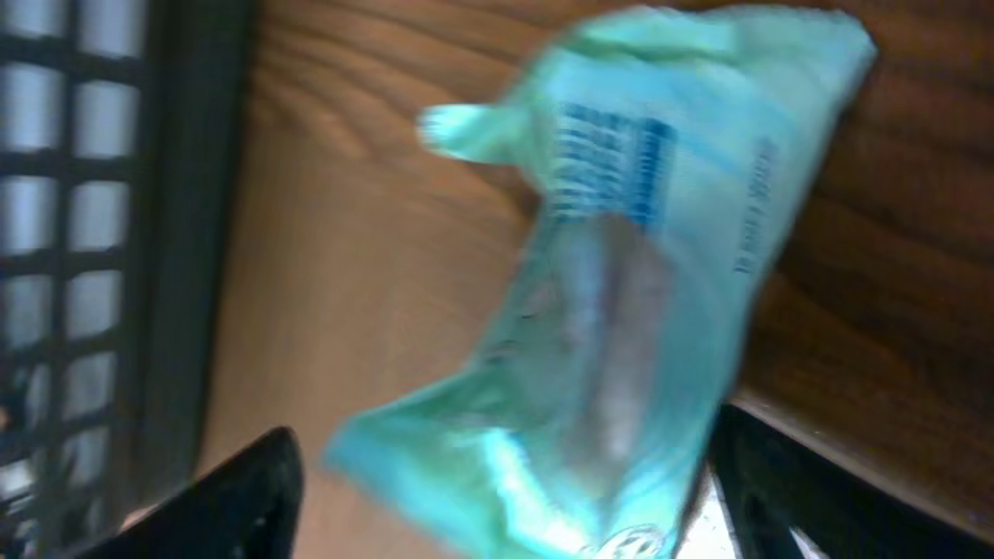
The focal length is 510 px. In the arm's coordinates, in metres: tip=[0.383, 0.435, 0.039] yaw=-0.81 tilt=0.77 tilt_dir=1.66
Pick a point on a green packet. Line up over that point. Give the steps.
Green packet: pixel (660, 123)
Spot straight below the gripper: (494, 460)
Offset right in the picture ≈ 0.033 m
Offset up in the picture ≈ 0.059 m
Picture right, in the arm's axes = (cos(yaw), sin(yaw)) = (cos(-0.81), sin(-0.81)) = (0.689, -0.724)
Picture up, in the arm's axes = (-sin(yaw), cos(yaw)) = (0.724, 0.689)
Move = offset right * picture right + offset up * picture up = 0.033 * (0.689, -0.724) + 0.059 * (0.724, 0.689) = (0.065, 0.017) m
Goal = tip + move = (0.383, 0.435) + (0.065, 0.017) = (0.448, 0.452) m
Length of the move = sqrt(0.065^2 + 0.017^2) = 0.067 m
Lined up already (within 0.02 m)? 0.067 >= 0.02, so no
